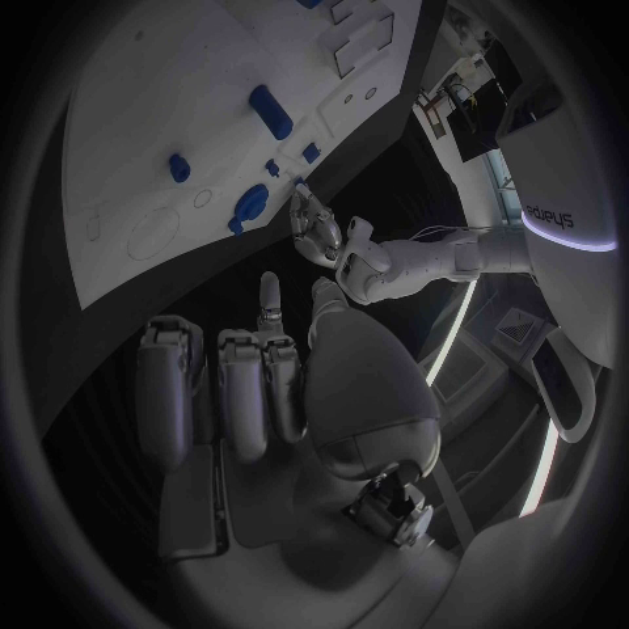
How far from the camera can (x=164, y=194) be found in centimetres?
10.9

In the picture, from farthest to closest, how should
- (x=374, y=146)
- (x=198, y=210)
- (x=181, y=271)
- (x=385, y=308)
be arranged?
(x=385, y=308) > (x=374, y=146) > (x=181, y=271) > (x=198, y=210)

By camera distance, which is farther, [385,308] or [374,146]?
[385,308]

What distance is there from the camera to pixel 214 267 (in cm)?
36.6

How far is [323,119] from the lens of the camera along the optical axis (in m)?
0.185

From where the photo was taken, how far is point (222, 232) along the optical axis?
26.3cm

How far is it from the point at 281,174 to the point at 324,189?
0.330 m

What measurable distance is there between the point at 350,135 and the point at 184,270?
38.8 centimetres

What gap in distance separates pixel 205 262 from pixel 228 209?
0.424ft

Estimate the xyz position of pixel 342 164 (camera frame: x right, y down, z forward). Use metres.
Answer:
(0.092, -0.345, 0.433)

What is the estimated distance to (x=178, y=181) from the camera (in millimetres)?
88

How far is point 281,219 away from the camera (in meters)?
0.472

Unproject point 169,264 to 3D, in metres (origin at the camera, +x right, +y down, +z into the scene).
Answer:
(-0.205, -0.059, 0.204)

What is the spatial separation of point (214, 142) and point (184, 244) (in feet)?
0.454

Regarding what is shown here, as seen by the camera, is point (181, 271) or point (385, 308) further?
point (385, 308)

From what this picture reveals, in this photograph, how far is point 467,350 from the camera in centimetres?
176.7

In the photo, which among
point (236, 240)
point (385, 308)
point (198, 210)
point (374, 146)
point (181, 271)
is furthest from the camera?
point (385, 308)

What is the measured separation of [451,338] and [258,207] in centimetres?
184.6

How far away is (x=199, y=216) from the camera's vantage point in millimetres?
181

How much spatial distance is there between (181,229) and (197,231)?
3.2 centimetres

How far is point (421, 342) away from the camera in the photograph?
3.843 feet

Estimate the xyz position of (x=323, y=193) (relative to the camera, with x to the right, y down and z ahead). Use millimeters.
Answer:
(44, -340, 561)
